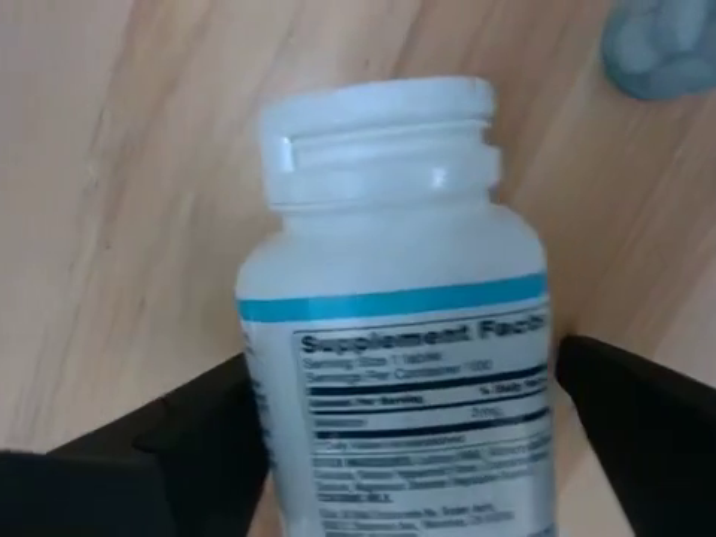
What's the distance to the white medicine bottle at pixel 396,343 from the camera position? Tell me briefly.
I'd say 0.072 m.

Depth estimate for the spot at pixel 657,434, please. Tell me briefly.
Looks like 0.074 m.

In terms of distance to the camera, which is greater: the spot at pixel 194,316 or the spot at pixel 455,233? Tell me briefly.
Looks like the spot at pixel 194,316.

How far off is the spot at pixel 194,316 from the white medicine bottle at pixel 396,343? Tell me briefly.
They're about 0.057 m apart.

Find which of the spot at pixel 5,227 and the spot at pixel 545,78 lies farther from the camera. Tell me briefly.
The spot at pixel 5,227.

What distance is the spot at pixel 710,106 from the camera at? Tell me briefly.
It's 0.087 m away.

